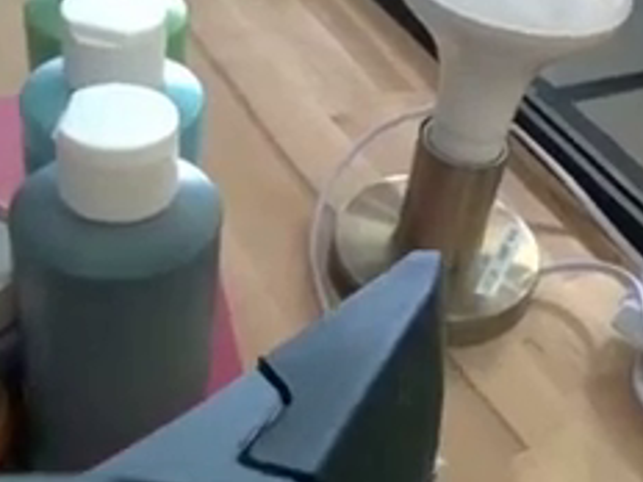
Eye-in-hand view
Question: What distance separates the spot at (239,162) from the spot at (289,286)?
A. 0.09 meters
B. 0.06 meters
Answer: A

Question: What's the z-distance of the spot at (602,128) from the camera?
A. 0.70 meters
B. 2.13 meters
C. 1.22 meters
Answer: B

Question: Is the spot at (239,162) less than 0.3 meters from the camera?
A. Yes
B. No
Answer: B

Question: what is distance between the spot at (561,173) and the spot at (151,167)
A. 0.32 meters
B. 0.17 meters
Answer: A

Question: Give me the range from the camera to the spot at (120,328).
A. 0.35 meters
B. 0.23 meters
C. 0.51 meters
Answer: B

